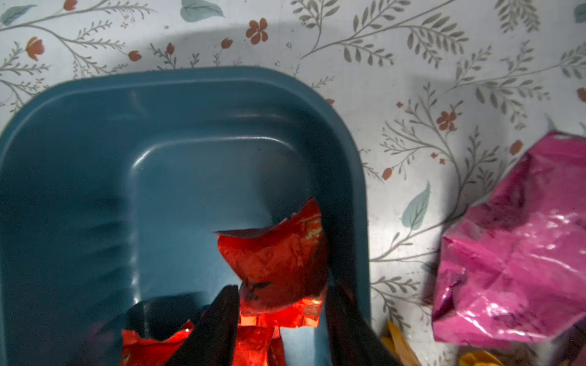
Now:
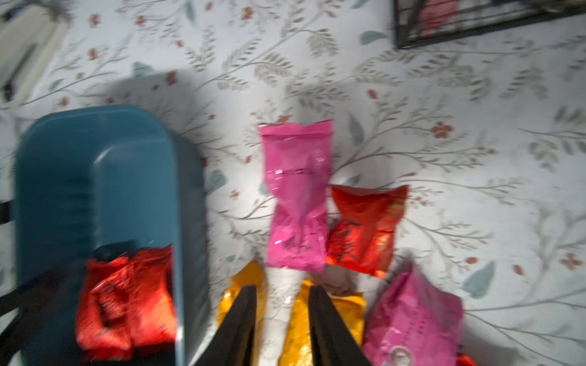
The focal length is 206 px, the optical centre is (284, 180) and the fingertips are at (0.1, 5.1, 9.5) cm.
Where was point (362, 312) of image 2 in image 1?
out of view
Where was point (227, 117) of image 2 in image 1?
[357, 106]
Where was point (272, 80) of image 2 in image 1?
[434, 56]
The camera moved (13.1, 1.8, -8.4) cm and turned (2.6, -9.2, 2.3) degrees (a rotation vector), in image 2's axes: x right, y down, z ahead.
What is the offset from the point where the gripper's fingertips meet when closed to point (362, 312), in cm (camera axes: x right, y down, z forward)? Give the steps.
Match in image 1: out of view, so can't triangulate
Depth by eye ~ 17.0 cm
Right of the camera ~ 6.5 cm
Down from the camera ~ 10.3 cm
Offset = (right, down, depth) - fingertips = (6.5, 10.3, 17.0) - (0.1, 5.1, 9.5) = (6.4, 5.2, 7.5) cm
Between the fingers? no
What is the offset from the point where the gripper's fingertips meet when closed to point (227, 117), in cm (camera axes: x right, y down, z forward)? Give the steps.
Match in image 1: (357, 106)
Lens distortion: small
Corrected for the turn = (357, 106) rotated by (-2.6, 9.2, -2.3) degrees = (392, 108)
Shift in x = 392 - 227 = 165 px
Pixels from centre = 392 - 284 = 108 px
Depth = (focal length * move right - pixels from centre * move ahead) / shift = (206 * 13.1 - 108 * (-8.4)) / 165 = (2698.6 - (-907.2)) / 165 = 3605.8 / 165 = 21.9 cm
Right of the camera ~ -6.1 cm
Down from the camera ~ -6.2 cm
Offset = (right, down, depth) - fingertips = (-6.1, -6.2, 21.9) - (0.1, 5.1, 9.5) = (-6.2, -11.3, 12.4) cm
Between the fingers? no
